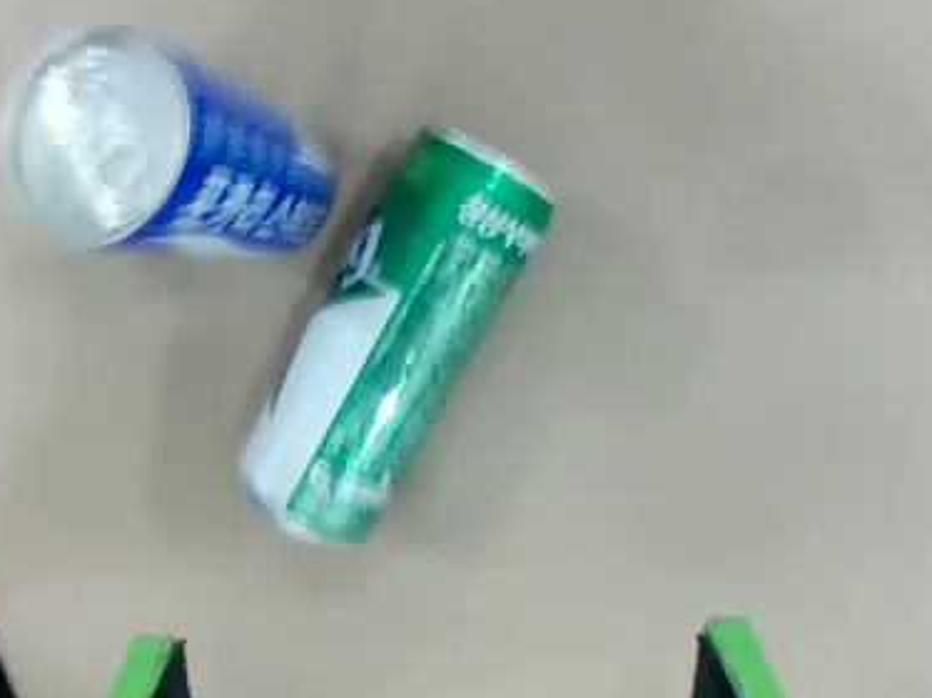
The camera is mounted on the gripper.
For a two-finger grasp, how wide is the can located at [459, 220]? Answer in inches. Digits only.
1.9
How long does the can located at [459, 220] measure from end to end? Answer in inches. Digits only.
5.2
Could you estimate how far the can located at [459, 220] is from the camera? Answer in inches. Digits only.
10.3
